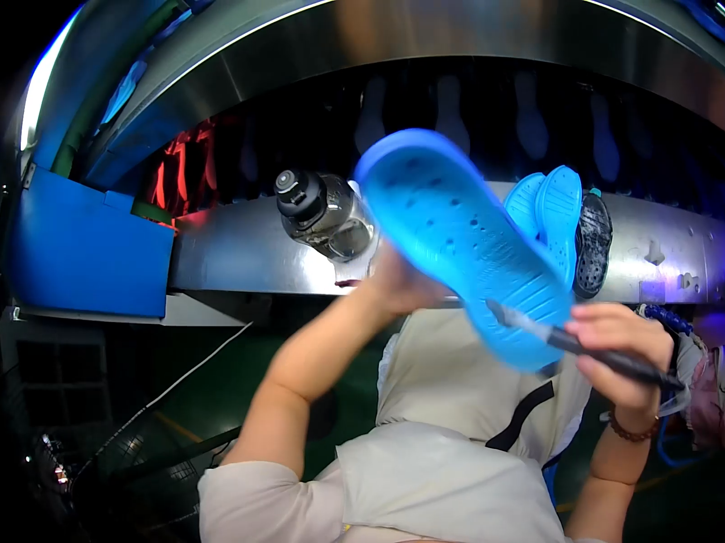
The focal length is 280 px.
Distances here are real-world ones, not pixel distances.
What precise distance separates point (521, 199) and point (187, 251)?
2.912ft

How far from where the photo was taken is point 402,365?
1.549 ft

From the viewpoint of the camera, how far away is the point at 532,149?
511 mm

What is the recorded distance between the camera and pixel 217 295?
82.4 centimetres

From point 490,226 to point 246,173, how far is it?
0.773 m

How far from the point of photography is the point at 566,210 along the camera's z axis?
398mm

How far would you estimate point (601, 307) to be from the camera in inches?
5.72

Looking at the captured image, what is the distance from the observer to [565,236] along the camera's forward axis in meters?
0.395

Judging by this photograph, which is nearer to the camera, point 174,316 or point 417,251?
point 417,251

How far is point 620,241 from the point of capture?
37.9cm

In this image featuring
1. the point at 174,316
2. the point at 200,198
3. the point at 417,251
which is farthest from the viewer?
the point at 200,198

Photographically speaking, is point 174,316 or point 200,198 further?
point 200,198

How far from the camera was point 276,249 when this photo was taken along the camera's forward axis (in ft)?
2.068

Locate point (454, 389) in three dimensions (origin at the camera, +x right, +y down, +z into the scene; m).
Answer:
(0.132, 0.174, 0.370)

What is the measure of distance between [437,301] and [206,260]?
66.8cm

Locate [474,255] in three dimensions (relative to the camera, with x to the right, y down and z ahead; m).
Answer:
(0.084, -0.013, 0.201)

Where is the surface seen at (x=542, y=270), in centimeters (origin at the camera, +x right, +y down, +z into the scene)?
(14.3, -0.2, 19.1)

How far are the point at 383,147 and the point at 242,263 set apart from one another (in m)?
0.582

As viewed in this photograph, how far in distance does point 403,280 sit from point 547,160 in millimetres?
557

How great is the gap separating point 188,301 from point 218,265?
260mm

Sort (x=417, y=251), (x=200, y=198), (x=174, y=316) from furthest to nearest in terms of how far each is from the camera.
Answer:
(x=200, y=198)
(x=174, y=316)
(x=417, y=251)

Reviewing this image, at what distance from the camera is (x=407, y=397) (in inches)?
15.73
